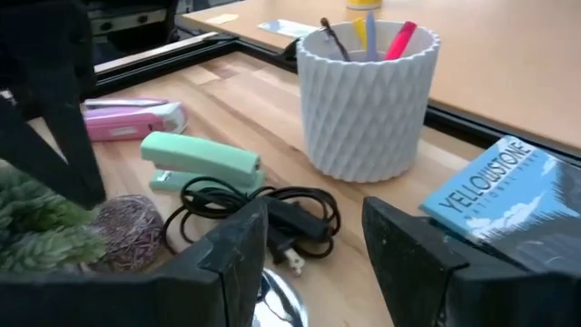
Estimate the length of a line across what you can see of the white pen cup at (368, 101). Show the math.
Actual size ≈ 10.6 cm
Edge pixels: (300, 101), (427, 101)
Apparent size = 427 − 300 = 127 px
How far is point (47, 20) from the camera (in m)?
0.115
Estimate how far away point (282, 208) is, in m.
0.229
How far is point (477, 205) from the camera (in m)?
0.213
